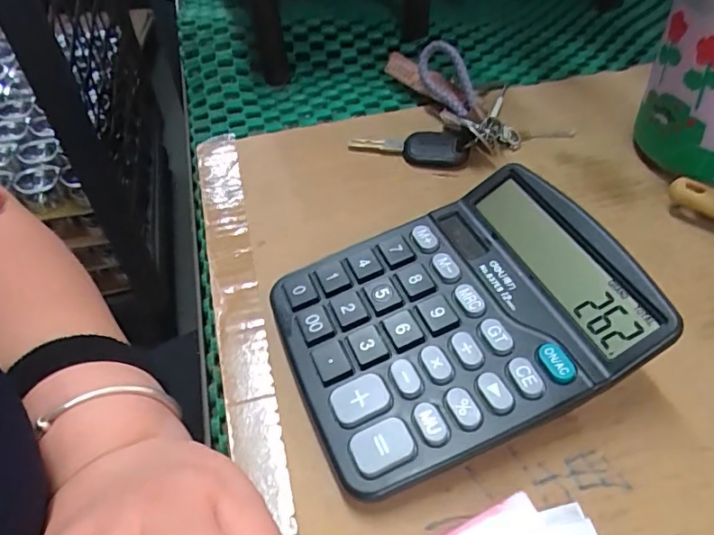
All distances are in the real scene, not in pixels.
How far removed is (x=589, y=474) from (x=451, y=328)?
77 mm

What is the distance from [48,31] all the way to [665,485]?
877 mm

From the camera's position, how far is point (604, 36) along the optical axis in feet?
1.54

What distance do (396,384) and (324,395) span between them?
3.0 cm

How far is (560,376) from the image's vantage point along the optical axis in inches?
8.10

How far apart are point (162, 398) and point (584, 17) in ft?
1.58

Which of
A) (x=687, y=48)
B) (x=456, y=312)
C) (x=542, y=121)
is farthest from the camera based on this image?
(x=542, y=121)

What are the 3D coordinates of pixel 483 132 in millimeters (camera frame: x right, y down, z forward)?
(80, -85, 333)

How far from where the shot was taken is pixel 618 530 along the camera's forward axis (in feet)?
0.63

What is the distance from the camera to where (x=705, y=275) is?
0.27m

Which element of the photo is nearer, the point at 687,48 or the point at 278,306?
the point at 278,306

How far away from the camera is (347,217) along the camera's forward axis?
0.32 m

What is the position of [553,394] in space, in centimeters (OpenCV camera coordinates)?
(7.6, 4.9, 20.4)

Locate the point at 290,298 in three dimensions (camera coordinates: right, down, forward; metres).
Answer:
(-0.032, 0.015, 0.251)

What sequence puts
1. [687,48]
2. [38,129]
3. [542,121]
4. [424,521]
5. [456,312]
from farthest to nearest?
[38,129] → [542,121] → [687,48] → [456,312] → [424,521]

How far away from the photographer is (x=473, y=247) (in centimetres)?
25.4

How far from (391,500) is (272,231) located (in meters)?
0.16

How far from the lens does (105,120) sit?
0.99 meters

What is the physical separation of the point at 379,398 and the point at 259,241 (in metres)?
0.12

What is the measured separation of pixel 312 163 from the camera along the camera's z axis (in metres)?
0.35

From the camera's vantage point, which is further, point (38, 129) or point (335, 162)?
point (38, 129)

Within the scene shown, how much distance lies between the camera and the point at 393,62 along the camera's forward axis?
410 mm
